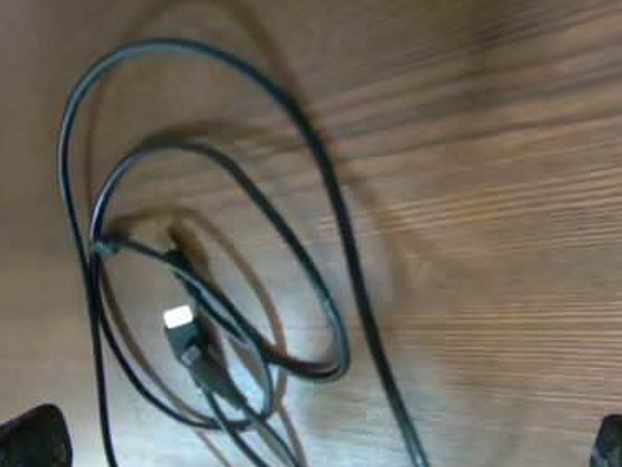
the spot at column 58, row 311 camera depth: 44.2 cm
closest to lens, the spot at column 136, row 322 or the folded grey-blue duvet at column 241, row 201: not in view
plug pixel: column 183, row 339
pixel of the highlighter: highlighter not found
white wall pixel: not in this picture
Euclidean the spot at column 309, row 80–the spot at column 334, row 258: 7.9 cm
